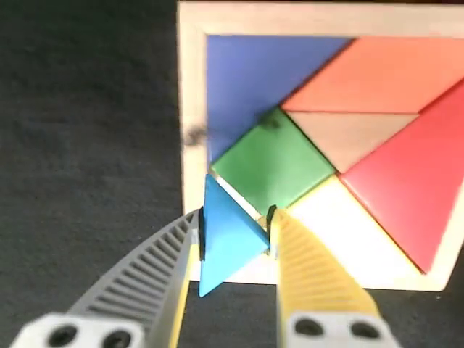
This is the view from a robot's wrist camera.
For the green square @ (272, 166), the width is 3.5cm.
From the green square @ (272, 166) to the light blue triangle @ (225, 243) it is 3.5cm.
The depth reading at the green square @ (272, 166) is 13.0cm.
